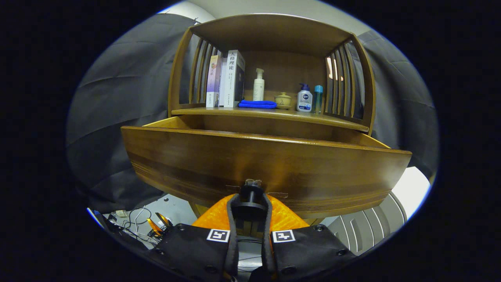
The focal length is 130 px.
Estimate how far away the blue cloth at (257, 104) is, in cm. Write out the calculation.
True size ≈ 13.7 cm
Opposite edges: (238, 103), (276, 105)
Apparent size = √((276 − 238)² + (105 − 103)²) = 38 px
Depth = focal length × true size / apparent size = 130 × 13.7 / 38 = 46.9 cm
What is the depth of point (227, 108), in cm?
34.5
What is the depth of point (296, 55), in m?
0.459
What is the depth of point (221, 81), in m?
0.407
